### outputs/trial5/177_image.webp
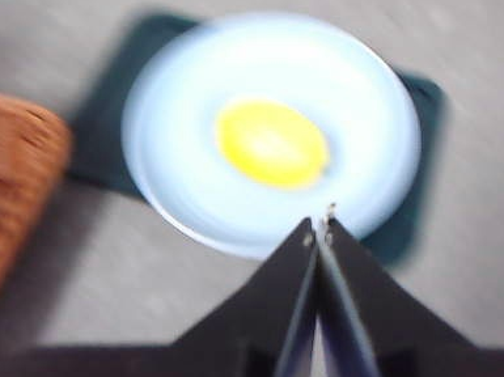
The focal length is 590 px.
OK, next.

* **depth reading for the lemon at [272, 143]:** 37.3 centimetres
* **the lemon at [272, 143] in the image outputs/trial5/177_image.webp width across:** 5.3 centimetres
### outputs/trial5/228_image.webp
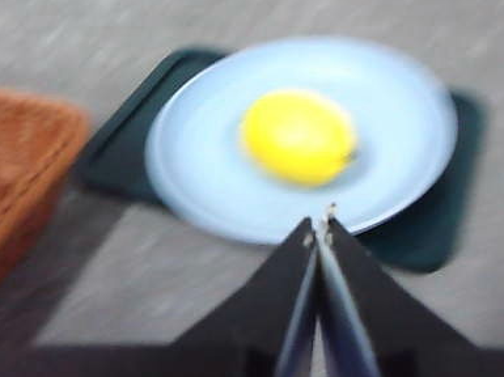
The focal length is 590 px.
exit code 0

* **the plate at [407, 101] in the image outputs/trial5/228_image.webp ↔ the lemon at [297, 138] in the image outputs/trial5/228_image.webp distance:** 10.8 centimetres
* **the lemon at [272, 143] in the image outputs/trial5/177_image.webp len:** 7.9 centimetres
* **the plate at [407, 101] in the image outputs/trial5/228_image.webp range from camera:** 42.2 centimetres
